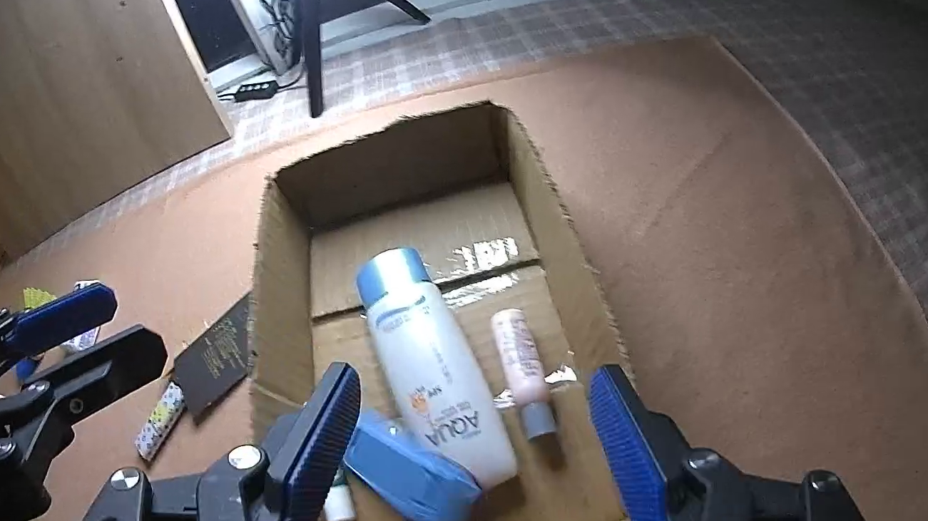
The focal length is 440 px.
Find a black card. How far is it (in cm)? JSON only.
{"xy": [215, 360], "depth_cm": 27.3}
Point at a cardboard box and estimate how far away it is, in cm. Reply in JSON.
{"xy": [456, 186], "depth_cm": 32.2}
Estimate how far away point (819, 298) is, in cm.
22.9
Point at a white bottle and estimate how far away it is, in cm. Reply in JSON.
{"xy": [444, 402], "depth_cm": 20.7}
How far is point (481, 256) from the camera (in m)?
0.285
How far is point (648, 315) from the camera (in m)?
0.250
